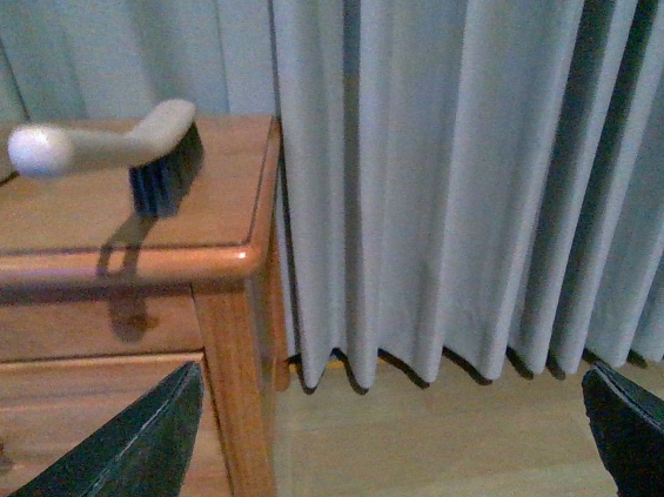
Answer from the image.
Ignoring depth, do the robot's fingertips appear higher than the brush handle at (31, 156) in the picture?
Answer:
No.
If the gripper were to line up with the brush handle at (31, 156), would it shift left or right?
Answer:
For the brush handle at (31, 156), it's left.
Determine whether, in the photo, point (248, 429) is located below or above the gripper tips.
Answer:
Point (248, 429) appears below the gripper tips in the photo.
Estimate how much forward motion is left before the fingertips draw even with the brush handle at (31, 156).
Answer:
0.138 m from the fingertips.
